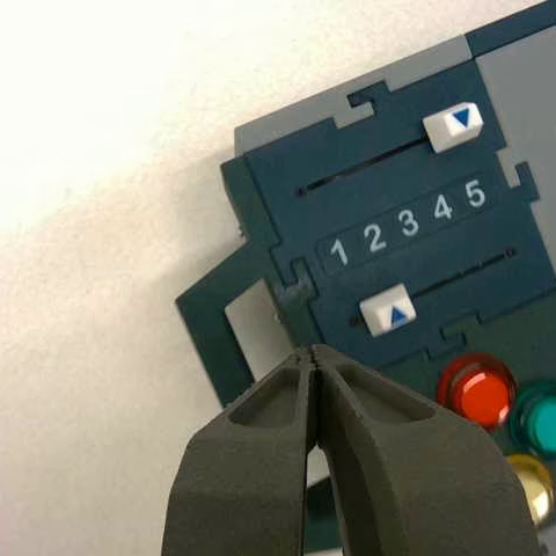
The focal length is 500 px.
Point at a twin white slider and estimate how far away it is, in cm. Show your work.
Position in the image: (453, 125)
Edges: (428, 137), (481, 115)
Size in pixels = sqrt((481 - 428)^2 + (137 - 115)^2) = 57 px
Real size ≈ 2.0 cm
Distance from the camera = focal length * real size / size in pixels = 500 * 2.0 / 57 = 17.5 cm
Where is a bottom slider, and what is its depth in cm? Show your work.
Position in the image: (387, 313)
Edges: (365, 321), (411, 300)
Size in pixels = sqrt((411 - 365)^2 + (321 - 300)^2) = 51 px
Real size ≈ 1.9 cm
Distance from the camera = focal length * real size / size in pixels = 500 * 1.9 / 51 = 18.6 cm
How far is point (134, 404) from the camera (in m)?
0.29
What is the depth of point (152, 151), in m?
0.28
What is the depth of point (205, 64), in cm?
27.6
